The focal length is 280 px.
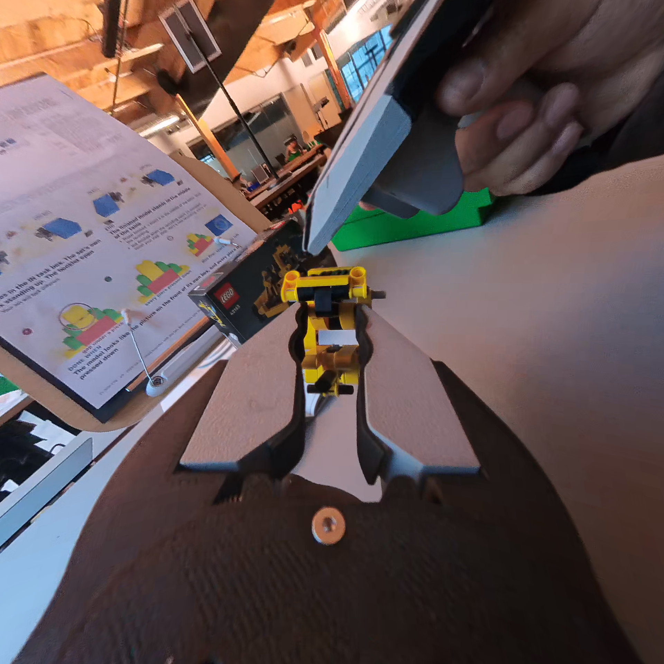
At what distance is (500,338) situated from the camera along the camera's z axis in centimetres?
20.9

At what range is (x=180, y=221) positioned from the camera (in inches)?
14.56

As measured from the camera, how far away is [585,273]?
21.5cm

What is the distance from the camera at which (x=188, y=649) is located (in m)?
0.038

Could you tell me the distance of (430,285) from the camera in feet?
1.002

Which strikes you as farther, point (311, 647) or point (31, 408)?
point (31, 408)

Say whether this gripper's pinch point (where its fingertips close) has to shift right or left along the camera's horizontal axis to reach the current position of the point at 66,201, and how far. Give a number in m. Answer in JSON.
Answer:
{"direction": "left", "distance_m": 0.312}

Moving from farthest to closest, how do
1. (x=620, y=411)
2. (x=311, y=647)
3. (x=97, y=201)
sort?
(x=97, y=201) → (x=620, y=411) → (x=311, y=647)

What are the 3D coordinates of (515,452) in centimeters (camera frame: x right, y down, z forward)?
(4.4, 2.9, 6.6)

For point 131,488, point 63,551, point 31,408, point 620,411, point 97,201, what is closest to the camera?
point 131,488

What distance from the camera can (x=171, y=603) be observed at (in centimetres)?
4.1

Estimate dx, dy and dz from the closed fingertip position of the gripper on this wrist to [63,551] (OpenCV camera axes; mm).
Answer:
(-269, 235, 127)

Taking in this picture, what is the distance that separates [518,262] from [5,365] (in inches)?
19.48

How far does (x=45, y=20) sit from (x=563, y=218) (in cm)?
599.2

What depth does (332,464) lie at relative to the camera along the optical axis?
7.94 inches

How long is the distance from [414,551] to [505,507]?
0.023 m

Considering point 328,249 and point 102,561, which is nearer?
point 102,561

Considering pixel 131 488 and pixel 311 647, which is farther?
pixel 131 488

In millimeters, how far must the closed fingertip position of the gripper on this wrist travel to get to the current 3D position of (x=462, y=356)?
123

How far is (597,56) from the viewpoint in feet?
0.384

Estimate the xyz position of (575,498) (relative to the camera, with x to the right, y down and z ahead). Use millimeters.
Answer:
(110, 76, 126)

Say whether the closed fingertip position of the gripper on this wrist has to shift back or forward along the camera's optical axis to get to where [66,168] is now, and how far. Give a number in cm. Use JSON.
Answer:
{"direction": "forward", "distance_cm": 19.3}

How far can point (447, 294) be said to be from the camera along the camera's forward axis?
0.279 metres

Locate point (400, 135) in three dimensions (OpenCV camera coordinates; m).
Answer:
(0.026, -0.074, 0.105)

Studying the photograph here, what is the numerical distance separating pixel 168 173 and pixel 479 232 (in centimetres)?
41.9

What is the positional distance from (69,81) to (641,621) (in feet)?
23.204

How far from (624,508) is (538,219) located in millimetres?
282
